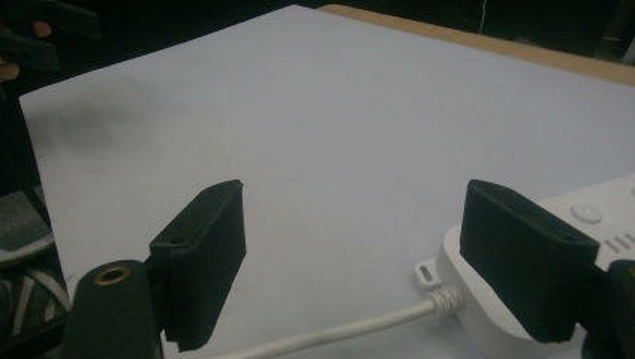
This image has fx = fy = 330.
Q: how far apart the power strip at (590,225) and the point at (532,253)
a: 14.2 centimeters b: 5.0 centimeters c: 24.0 centimeters d: 8.4 centimeters
A: a
Q: Who's closer to the camera, the point at (217,24) or the power strip at (590,225)?
a: the point at (217,24) b: the power strip at (590,225)
A: b
Q: Depth of the point at (211,272) from the viewer?
a: 14.8 centimeters b: 7.3 centimeters
A: b
Q: How far is the point at (116,226) away from the point at (418,265)?
a: 12.9 centimeters b: 7.3 centimeters c: 4.1 centimeters d: 23.0 centimeters
A: d
Q: Is the point at (532,253) more remote from the camera than the point at (116,226)?
a: No b: Yes
A: a
